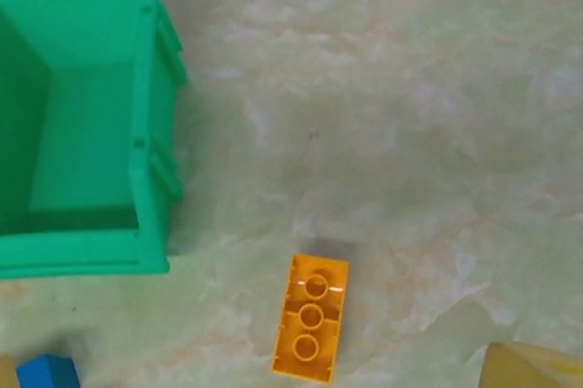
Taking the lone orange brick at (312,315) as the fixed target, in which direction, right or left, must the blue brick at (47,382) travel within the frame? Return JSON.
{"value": "right"}

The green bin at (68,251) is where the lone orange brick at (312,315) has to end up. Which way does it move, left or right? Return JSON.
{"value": "left"}

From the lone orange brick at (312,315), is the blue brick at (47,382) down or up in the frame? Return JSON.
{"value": "down"}

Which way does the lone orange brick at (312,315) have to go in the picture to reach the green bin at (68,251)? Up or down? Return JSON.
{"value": "up"}

